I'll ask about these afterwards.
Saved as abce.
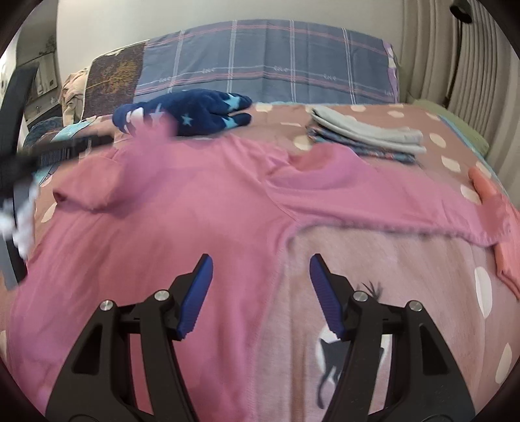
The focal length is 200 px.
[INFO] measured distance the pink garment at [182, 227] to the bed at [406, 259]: 9.7 inches
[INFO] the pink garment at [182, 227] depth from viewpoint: 8.2 inches
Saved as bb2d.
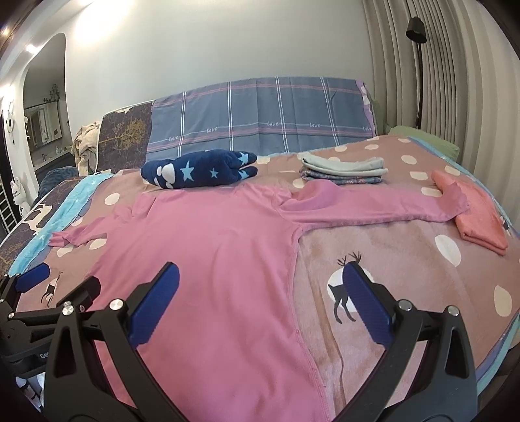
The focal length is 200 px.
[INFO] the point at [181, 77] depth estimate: 43.5 inches
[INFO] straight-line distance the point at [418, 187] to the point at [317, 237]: 12.7 inches
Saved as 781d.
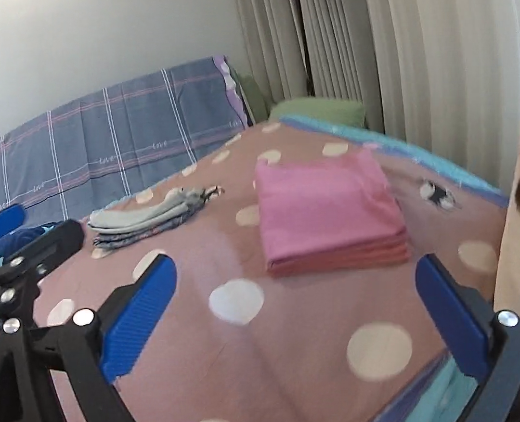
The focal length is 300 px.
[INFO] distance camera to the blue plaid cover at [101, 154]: 44.6 inches
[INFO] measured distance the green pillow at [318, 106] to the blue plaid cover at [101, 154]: 36.3 inches
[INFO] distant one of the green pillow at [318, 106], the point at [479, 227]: the green pillow at [318, 106]
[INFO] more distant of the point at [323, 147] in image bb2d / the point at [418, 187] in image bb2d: the point at [323, 147] in image bb2d
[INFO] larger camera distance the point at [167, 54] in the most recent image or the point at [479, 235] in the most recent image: the point at [167, 54] in the most recent image
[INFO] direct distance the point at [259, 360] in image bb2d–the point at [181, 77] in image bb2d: 60.0 inches
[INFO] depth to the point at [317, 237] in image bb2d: 12.6 inches
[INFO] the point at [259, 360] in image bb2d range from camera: 6.1 inches
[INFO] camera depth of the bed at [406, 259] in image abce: 6.5 inches
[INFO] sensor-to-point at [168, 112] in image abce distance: 13.5 inches
